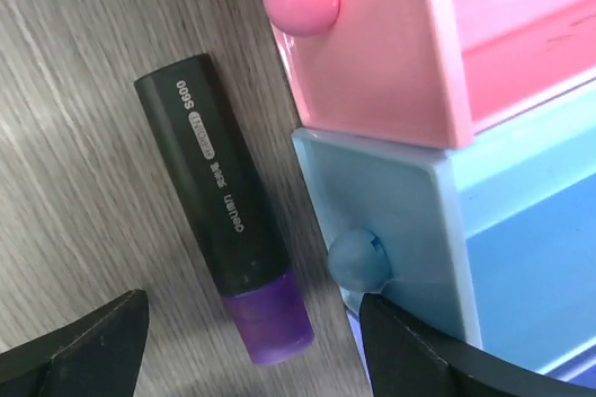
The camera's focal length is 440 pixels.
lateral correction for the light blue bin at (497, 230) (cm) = right: 10
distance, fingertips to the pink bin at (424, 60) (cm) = 9
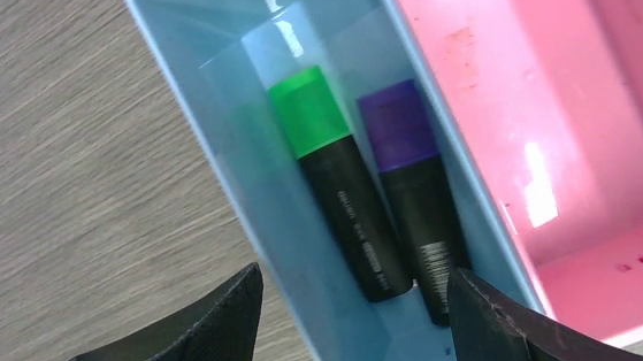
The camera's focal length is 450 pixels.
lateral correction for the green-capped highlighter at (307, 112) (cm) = left: 2
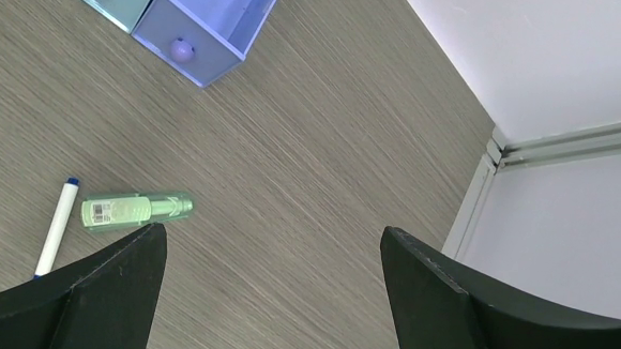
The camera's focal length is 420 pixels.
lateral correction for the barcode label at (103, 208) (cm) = left: 13
